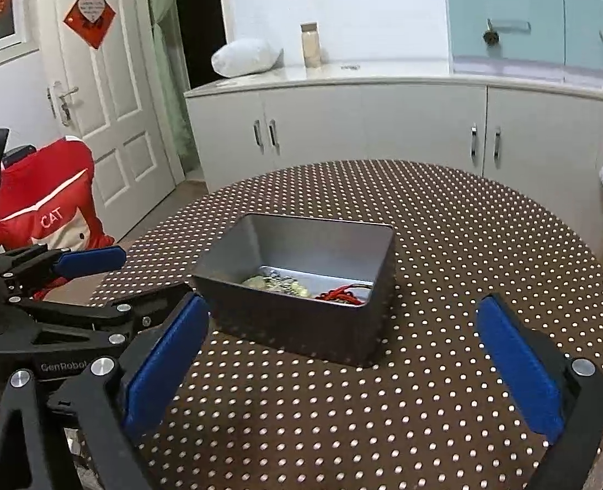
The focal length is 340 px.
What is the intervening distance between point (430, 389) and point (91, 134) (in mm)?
2015

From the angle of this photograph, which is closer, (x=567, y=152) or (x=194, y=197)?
(x=567, y=152)

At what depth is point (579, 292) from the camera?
0.228 meters

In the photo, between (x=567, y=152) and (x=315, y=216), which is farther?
(x=567, y=152)

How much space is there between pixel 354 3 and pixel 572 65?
0.920 m

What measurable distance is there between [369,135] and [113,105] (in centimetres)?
161.0

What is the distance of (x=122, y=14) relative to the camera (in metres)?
1.566

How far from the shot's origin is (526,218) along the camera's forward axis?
1.106 ft

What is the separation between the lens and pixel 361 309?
0.201m

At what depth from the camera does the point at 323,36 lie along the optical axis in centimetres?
130.7

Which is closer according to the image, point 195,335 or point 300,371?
point 195,335

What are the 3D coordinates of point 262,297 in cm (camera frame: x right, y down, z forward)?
(-2.7, 3.6, 23.1)

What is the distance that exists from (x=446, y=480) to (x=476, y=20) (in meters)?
1.052

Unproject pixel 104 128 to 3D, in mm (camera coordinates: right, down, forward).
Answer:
(-1186, -635, 1686)

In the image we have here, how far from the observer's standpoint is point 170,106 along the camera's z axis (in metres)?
2.194

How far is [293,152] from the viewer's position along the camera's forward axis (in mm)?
1181

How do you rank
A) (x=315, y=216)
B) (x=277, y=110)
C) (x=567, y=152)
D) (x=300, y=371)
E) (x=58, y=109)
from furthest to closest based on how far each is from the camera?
(x=58, y=109), (x=277, y=110), (x=567, y=152), (x=315, y=216), (x=300, y=371)

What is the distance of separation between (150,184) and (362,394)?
225.6 centimetres

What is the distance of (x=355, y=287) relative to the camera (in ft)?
0.972

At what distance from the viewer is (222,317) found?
0.275 metres

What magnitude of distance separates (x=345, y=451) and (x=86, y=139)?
6.488 ft

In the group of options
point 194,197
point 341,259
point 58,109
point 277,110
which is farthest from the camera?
point 194,197

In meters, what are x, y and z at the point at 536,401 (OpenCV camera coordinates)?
(0.059, 0.044, 0.066)
